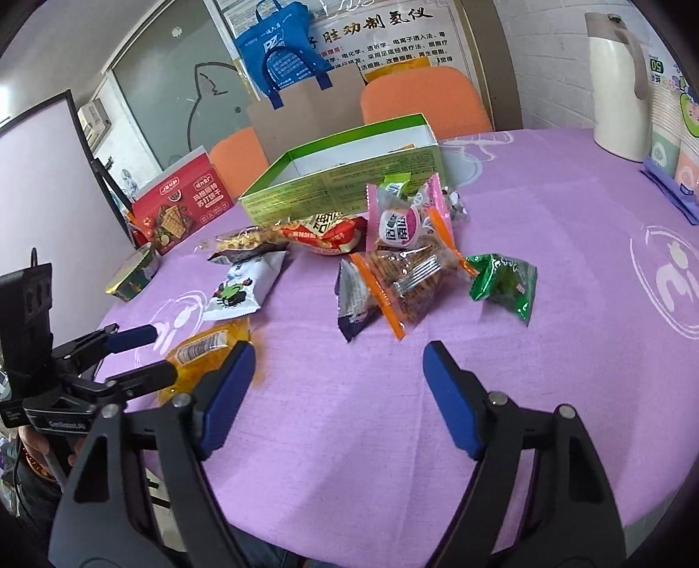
camera-to-orange-edged packet near x=411, y=284 distance (centimeters):
17.6
camera range to pixel x=181, y=101 (centimeters):
103.0
camera range to pixel x=331, y=218 (centimeters):
27.1
